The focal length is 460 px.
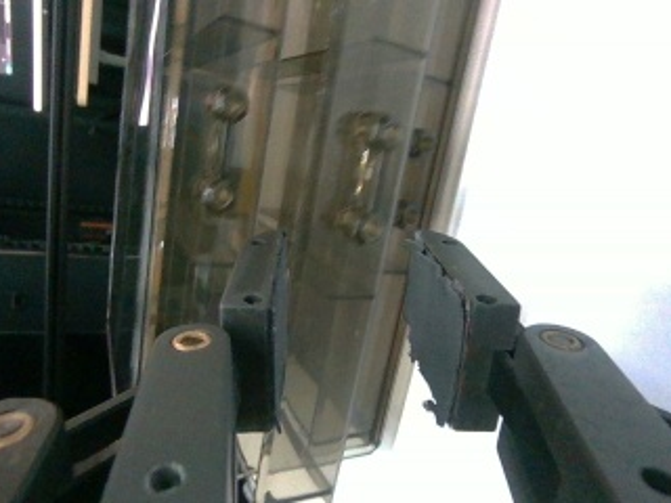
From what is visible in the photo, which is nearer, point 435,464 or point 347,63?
point 347,63

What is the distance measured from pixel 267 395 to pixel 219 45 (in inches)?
3.81

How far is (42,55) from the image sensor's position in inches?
52.10

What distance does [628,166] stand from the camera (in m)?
0.118

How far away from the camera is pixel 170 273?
0.440 ft

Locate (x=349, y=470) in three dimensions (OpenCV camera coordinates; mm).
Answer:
(6, 104, 216)

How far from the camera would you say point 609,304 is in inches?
4.76

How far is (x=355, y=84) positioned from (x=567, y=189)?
66mm

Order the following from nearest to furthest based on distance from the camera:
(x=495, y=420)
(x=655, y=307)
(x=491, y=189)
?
(x=495, y=420) → (x=655, y=307) → (x=491, y=189)

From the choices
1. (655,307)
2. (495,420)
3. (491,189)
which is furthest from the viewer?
(491,189)

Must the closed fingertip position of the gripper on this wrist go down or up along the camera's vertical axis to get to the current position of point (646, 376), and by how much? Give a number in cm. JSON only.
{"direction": "down", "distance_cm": 2.2}

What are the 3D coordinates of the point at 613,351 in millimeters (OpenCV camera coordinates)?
(71, 25, 120)

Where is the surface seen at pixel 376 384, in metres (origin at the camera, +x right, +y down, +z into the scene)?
(0.016, 0.055, 0.189)

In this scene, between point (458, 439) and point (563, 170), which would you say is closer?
point (563, 170)

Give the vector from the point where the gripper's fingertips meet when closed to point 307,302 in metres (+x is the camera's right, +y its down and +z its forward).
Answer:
(-0.011, 0.007, 0.018)

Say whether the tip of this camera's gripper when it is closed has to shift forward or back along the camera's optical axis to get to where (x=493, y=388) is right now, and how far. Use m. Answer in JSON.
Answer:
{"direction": "back", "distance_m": 0.037}

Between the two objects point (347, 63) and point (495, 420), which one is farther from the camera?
point (347, 63)

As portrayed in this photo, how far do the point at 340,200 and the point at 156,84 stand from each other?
5.9cm

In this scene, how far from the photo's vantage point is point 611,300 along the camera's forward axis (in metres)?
0.121

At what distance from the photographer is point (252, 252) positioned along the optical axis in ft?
0.319

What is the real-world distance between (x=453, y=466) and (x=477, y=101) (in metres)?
0.128

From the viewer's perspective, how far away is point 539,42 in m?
0.140

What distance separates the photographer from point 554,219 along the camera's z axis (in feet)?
0.441

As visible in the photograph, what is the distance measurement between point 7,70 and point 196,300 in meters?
1.575

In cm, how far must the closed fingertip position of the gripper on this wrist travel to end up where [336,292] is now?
1.6

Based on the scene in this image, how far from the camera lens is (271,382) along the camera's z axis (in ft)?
0.258
